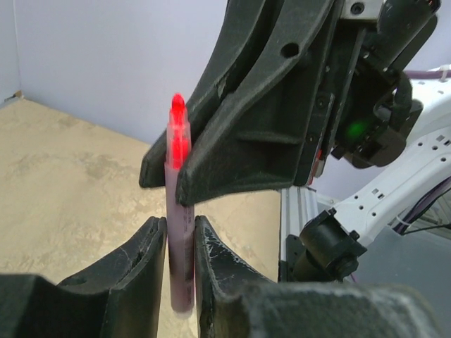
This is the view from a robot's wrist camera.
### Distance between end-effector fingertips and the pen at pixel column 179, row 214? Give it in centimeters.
approx 3.3 centimeters

